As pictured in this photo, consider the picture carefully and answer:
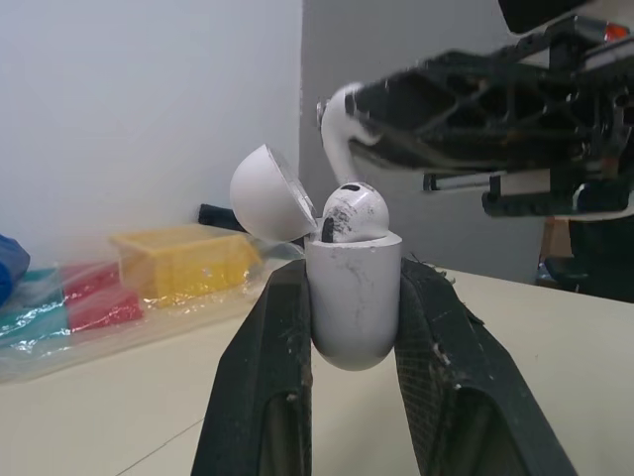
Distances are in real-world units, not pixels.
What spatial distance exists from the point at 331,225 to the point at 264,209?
0.015m

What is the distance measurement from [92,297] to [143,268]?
66 millimetres

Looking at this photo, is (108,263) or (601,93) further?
(108,263)

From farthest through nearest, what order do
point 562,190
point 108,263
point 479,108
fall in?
point 108,263 → point 562,190 → point 479,108

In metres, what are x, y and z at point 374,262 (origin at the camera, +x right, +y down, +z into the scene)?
(0.011, 0.004, 0.075)

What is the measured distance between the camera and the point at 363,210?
8.0 cm

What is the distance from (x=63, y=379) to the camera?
330mm

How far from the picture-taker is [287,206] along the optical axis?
0.081m

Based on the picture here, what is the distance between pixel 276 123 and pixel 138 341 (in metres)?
0.614

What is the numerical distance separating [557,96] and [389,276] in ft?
0.242

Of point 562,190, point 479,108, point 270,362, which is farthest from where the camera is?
point 562,190

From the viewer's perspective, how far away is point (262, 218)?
8.3 cm

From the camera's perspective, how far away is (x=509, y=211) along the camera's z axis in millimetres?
134

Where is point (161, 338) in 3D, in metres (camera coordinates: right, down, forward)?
(-0.166, 0.106, 0.410)

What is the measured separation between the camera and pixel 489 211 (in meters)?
0.139

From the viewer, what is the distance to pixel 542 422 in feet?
0.180

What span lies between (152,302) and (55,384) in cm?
16.2

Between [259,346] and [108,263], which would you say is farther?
[108,263]

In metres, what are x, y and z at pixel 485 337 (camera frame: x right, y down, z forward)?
(0.028, 0.017, 0.065)

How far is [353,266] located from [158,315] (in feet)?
1.425

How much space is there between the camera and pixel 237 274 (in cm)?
56.2

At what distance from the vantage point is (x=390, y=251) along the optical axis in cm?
7.7

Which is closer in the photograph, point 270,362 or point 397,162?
point 270,362
